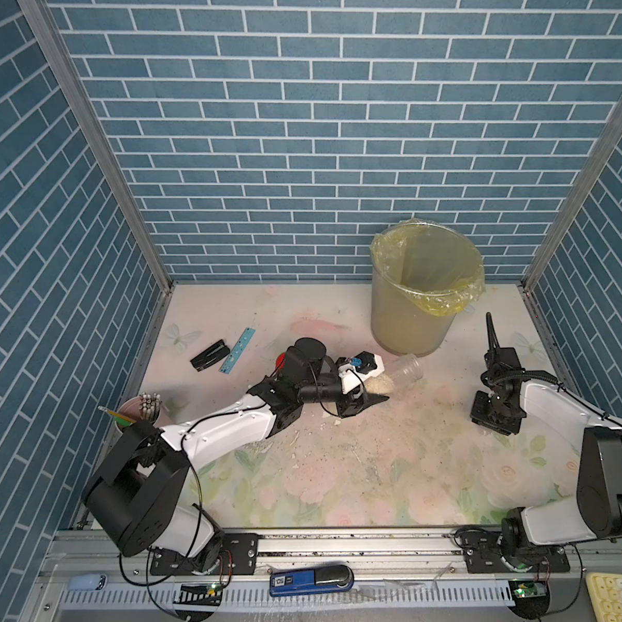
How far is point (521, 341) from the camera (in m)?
1.105
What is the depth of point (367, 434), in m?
0.919
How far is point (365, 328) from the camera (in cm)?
112.1
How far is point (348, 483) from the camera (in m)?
0.844
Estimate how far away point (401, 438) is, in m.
0.912
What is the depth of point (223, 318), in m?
1.138
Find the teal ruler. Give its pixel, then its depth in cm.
(232, 358), 105.1 cm
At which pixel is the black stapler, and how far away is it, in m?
(218, 351), 1.038 m
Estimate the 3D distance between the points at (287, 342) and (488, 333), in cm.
54.5
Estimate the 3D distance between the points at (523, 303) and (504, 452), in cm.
51.1
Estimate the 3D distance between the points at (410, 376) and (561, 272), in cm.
71.5
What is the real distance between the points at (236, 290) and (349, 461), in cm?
64.6
